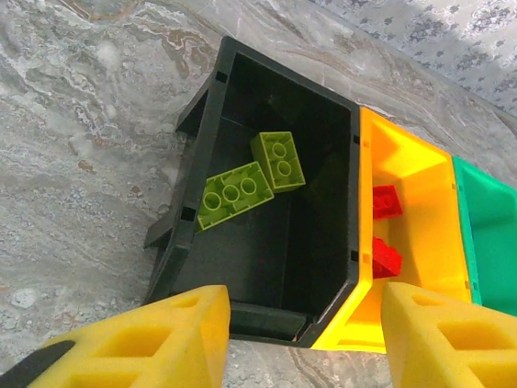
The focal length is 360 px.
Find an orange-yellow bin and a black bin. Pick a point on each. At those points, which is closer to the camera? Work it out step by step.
Orange-yellow bin: at (395, 157), depth: about 34.1 cm
Black bin: at (285, 256), depth: about 29.4 cm
Compare the depths: 29.4 < 34.1
Closer: black bin
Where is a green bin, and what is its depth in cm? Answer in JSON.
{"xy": [502, 282], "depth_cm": 38.0}
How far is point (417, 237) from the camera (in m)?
0.340
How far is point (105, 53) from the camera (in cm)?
26.7
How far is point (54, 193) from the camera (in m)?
0.220
